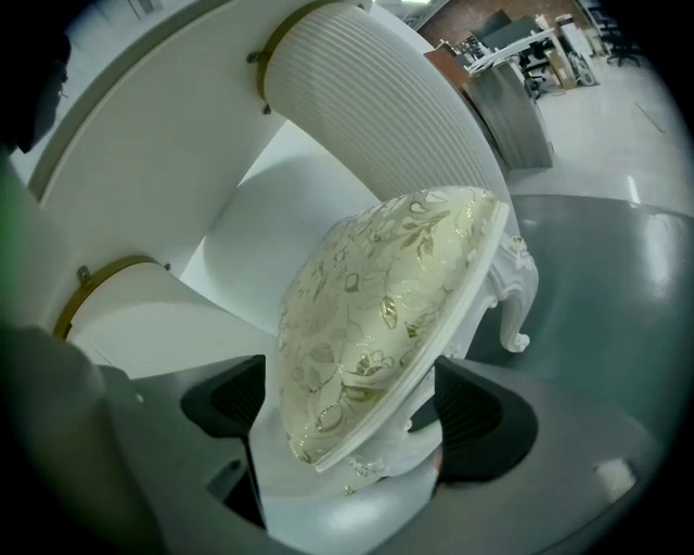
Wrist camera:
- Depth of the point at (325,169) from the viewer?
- 522 mm
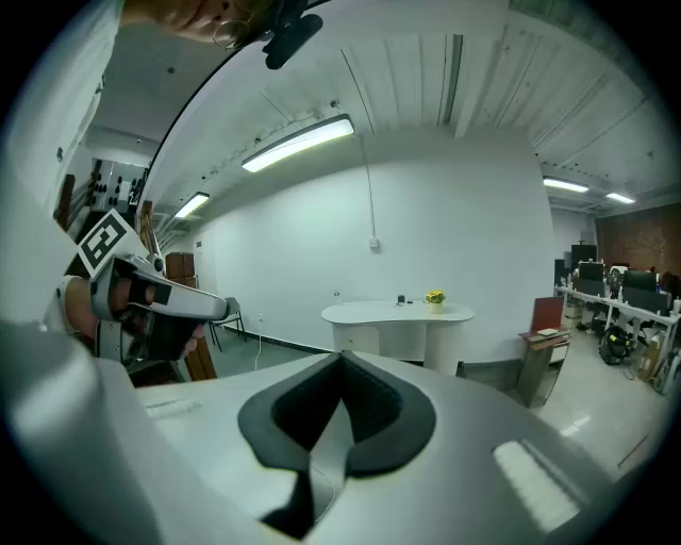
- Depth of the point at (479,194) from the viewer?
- 1159 mm
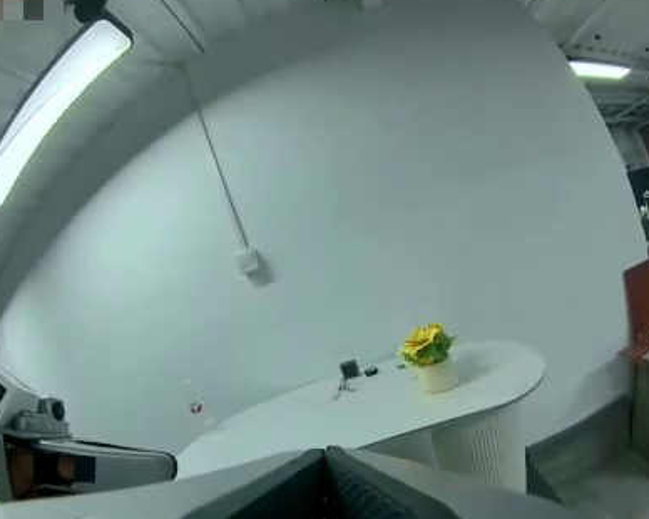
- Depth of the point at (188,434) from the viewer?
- 1015 mm
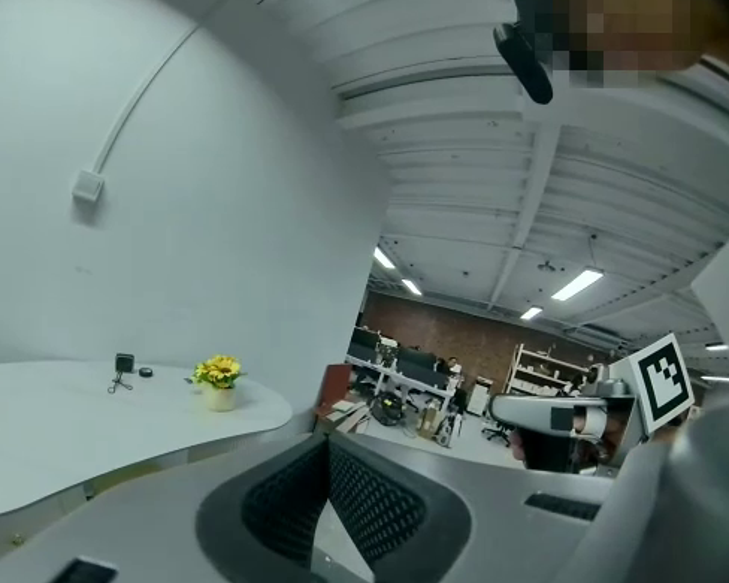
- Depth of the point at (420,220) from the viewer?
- 2947 mm
